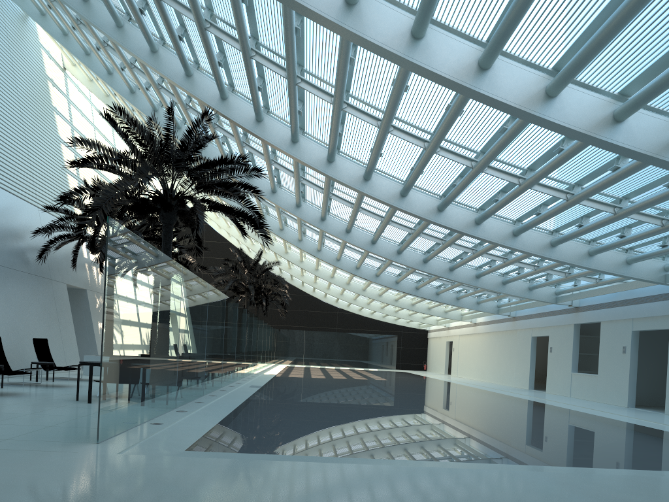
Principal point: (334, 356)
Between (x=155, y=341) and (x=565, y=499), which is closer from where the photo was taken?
(x=565, y=499)

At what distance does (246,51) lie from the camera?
33.6 feet

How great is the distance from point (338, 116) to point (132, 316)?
5820mm

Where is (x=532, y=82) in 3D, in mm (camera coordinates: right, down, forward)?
(2583, -3584, 7444)

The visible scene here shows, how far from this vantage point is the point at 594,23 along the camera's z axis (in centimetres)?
646

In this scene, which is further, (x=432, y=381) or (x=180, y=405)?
(x=432, y=381)

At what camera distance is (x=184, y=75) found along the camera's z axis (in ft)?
43.5

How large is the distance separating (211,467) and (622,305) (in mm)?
15527

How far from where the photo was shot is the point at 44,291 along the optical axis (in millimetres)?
19206

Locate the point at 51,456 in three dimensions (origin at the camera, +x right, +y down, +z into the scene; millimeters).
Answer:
(-2885, 1013, 5803)

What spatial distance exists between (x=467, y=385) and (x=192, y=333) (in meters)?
17.0

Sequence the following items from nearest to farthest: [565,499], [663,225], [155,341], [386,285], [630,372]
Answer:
[565,499] → [155,341] → [663,225] → [630,372] → [386,285]

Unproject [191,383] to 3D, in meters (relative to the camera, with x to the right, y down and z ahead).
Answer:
(-2.99, 0.55, 11.88)

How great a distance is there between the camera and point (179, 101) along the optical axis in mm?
15861

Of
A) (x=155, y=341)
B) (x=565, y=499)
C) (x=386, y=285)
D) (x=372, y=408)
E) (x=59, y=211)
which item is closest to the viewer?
(x=565, y=499)

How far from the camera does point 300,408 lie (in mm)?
12249

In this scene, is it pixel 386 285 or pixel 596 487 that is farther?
pixel 386 285

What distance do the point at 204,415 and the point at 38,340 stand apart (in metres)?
9.01

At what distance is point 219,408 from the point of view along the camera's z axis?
11.2 metres

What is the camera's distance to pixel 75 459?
571 centimetres

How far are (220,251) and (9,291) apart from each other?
27.8 metres

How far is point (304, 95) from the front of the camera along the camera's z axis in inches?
458

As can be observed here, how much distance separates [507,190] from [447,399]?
6.93 meters
